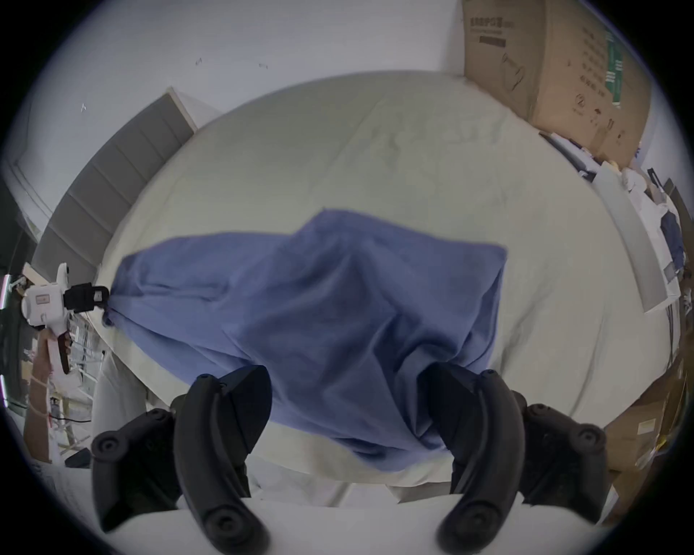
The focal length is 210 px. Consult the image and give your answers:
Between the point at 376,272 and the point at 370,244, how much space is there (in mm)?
34

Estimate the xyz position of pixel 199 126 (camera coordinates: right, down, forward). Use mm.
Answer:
(-911, -937, 818)

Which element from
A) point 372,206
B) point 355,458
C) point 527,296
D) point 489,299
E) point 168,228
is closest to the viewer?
point 355,458

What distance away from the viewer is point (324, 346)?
6.85 inches

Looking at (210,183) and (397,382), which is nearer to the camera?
(397,382)

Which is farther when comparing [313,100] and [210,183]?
[313,100]

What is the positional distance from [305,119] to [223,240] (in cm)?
35.3

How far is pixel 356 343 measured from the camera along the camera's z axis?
0.566 ft

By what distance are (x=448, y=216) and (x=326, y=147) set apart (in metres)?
0.230

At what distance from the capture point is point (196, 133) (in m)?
0.831

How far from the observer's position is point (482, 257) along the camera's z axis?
0.617 ft

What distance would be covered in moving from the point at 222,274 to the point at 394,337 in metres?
0.224

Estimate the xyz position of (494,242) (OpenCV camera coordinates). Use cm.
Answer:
(15.0, -3.6, 17.3)

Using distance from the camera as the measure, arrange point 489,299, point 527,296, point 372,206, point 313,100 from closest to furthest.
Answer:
point 527,296 < point 489,299 < point 372,206 < point 313,100

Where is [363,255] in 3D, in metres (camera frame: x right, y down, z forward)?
(0.017, -0.023, 0.209)

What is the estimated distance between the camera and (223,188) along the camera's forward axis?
322mm

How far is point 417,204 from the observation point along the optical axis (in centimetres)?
20.9

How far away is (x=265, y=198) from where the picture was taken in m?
0.269

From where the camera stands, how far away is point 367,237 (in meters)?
0.223

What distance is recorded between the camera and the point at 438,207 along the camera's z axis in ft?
0.664

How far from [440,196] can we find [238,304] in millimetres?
259

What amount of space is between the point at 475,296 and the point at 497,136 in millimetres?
330

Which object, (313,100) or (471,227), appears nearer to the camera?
(471,227)
